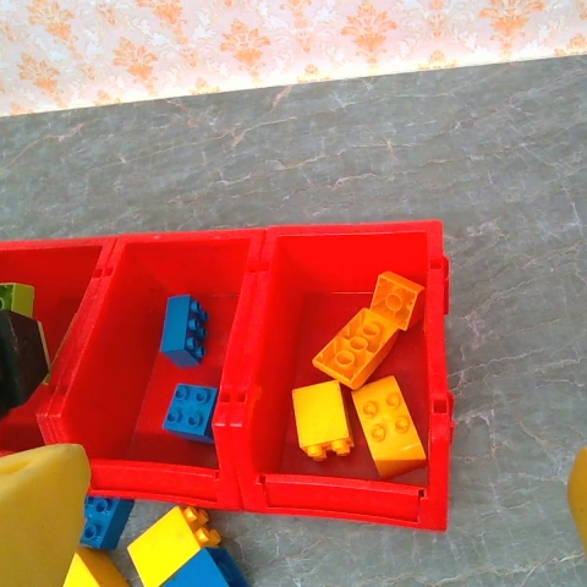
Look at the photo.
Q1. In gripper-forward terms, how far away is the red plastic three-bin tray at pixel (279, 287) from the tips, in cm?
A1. 23 cm

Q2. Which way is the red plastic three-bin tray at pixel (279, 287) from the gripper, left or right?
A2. left

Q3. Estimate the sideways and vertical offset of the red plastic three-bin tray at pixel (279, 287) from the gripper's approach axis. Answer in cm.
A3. left: 3 cm and down: 7 cm

